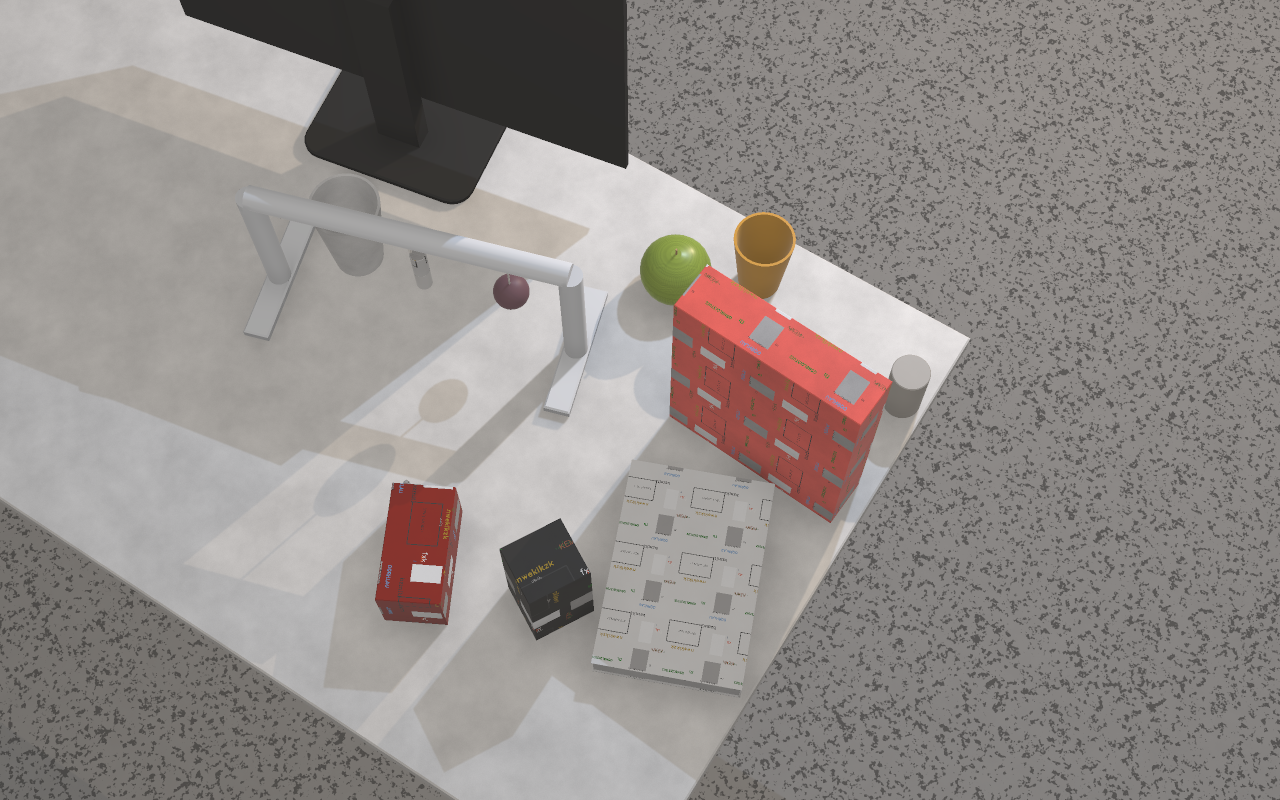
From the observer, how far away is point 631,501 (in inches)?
70.20

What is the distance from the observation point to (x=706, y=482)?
1.792 meters

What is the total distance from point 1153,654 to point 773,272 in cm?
102.4

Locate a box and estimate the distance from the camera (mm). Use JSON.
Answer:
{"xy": [548, 579], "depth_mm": 1646}

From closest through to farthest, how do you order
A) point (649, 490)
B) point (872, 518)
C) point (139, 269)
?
1. point (649, 490)
2. point (139, 269)
3. point (872, 518)

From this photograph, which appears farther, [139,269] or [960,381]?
[960,381]

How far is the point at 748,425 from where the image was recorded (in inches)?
68.23

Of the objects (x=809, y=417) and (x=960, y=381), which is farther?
(x=960, y=381)

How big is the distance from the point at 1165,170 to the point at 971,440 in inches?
24.43

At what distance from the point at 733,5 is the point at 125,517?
1595 mm

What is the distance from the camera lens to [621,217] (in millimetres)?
1963

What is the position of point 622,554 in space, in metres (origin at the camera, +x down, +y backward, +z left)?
(0.164, -1.759, 0.019)

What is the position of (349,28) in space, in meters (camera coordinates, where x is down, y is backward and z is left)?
(-0.418, -1.865, 0.327)

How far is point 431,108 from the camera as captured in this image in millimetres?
2014

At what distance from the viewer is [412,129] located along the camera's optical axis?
1.957 metres

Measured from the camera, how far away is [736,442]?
1.793 meters

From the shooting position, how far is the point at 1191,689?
245.2 cm

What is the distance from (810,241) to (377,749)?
1.339 metres
